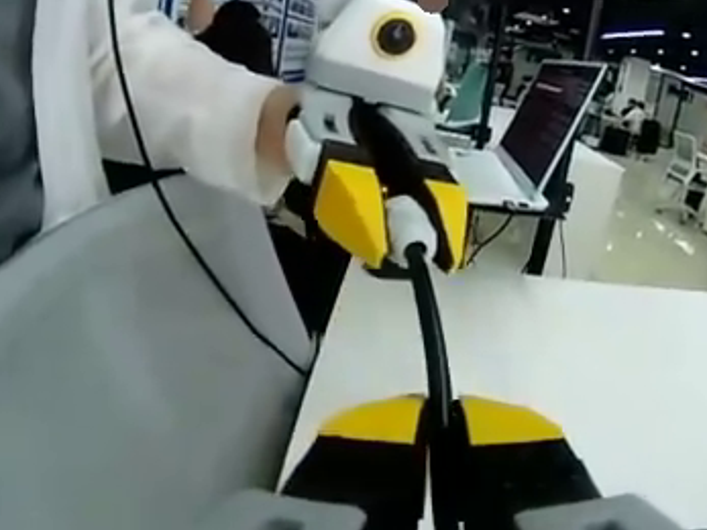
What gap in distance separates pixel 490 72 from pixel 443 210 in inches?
59.83

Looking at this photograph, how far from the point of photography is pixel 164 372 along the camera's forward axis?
12.16 inches

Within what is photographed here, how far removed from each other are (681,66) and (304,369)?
607.1 centimetres

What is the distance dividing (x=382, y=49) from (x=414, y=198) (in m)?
0.089

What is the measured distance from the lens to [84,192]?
0.273 meters

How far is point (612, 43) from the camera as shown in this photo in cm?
422.3

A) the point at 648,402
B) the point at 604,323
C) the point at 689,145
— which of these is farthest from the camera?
the point at 689,145

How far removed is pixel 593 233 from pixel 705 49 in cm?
440.7

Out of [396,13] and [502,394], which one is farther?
[502,394]

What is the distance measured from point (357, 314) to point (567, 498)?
52.9 cm

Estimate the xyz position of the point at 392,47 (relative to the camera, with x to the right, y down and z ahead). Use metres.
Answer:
(0.017, -0.117, 0.213)

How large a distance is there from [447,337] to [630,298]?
38.6 cm

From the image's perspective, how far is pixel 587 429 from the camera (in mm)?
400

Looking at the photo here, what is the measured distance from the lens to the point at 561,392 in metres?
0.458

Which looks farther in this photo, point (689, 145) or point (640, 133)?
point (640, 133)

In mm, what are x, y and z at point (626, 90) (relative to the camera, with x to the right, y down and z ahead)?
(3482, -2226, 4408)

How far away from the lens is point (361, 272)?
0.696 meters

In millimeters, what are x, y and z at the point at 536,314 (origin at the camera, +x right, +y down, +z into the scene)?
(274, 82, 610)

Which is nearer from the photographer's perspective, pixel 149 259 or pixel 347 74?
pixel 347 74

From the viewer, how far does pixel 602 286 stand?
2.282ft

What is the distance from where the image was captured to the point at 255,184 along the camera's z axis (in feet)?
1.051

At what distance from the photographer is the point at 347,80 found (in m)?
0.222

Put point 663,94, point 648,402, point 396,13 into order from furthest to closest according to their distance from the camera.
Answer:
1. point 663,94
2. point 648,402
3. point 396,13
